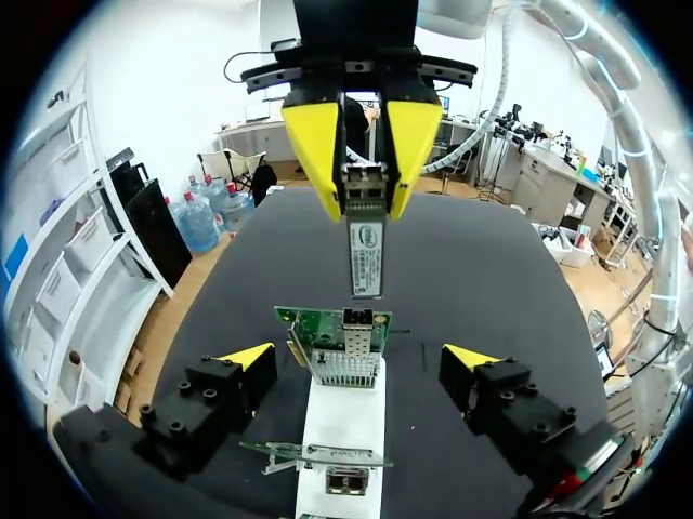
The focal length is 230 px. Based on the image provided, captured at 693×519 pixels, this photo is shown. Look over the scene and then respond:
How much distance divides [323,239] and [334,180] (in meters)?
0.32

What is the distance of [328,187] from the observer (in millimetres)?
91

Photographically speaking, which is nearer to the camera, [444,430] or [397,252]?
[444,430]

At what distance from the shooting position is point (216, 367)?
0.220ft

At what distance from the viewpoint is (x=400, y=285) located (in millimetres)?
326

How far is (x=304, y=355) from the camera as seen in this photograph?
0.472ft

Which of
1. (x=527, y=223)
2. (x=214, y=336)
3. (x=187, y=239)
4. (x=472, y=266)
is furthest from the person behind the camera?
(x=187, y=239)

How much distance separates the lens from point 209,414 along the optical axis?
0.149 feet

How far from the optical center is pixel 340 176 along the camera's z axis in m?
0.09

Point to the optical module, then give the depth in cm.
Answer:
[367,254], 11.0 cm

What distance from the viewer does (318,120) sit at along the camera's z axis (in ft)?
0.31

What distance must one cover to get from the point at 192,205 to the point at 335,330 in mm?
1733

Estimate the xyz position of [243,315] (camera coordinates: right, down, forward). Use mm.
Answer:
(-160, 71, 286)

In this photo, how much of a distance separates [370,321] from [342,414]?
5.68 inches

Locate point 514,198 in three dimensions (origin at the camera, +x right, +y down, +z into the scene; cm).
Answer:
(141.4, -59.4, 162.7)

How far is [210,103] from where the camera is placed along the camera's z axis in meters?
1.62

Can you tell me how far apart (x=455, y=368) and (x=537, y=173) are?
1.97 meters

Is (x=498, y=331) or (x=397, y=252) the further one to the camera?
(x=397, y=252)
